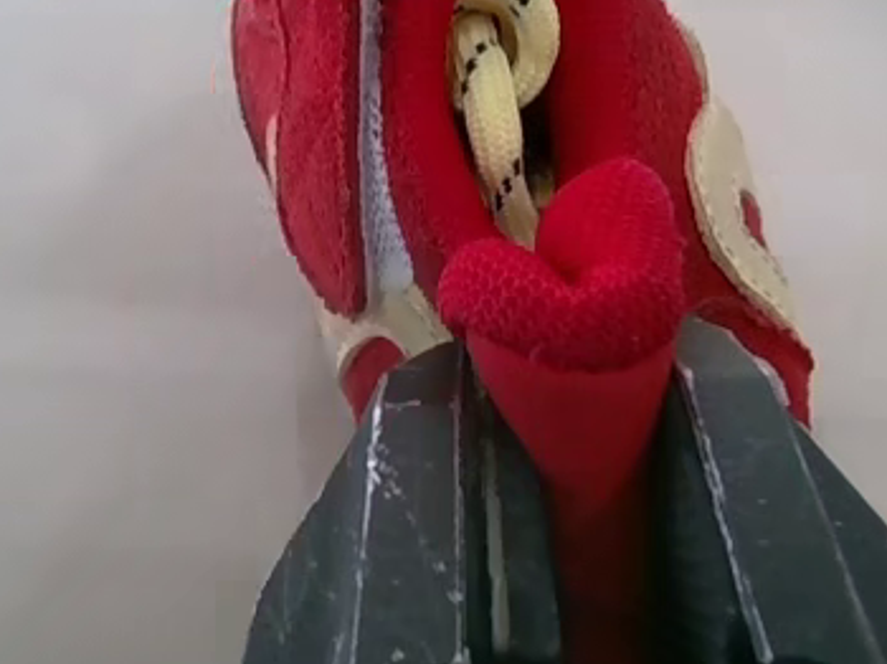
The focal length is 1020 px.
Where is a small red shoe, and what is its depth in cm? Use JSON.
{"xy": [505, 168], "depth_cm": 9.4}
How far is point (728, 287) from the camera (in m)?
0.11
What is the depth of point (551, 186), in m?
0.10
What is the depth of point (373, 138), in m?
0.10
